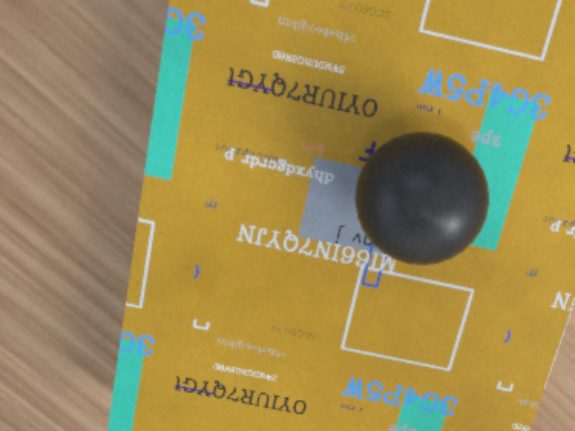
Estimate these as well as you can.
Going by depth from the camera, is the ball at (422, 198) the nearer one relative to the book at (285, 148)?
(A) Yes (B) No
(A)
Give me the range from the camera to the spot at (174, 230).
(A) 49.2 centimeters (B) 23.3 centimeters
(B)
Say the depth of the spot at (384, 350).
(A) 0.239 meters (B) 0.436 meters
(A)
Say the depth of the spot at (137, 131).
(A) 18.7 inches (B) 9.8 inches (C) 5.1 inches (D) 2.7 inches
(B)
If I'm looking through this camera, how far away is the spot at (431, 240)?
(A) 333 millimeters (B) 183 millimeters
(B)
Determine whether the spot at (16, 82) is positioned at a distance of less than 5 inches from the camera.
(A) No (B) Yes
(A)
